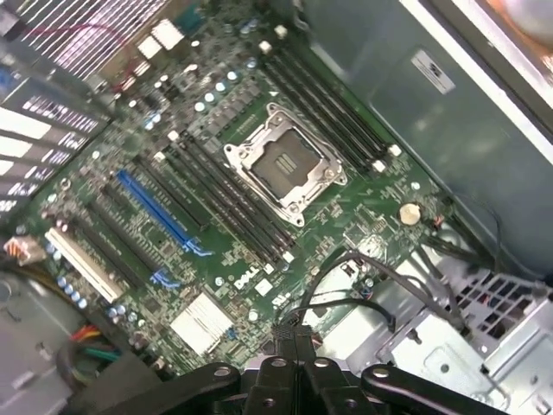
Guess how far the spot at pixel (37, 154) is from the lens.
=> 27.5 centimetres
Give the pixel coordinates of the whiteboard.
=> I don't see a whiteboard.
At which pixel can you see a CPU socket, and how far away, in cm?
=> (285, 165), 31.8 centimetres
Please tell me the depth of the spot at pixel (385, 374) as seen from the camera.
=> 9.3 centimetres
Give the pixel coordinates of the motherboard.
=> (225, 208)
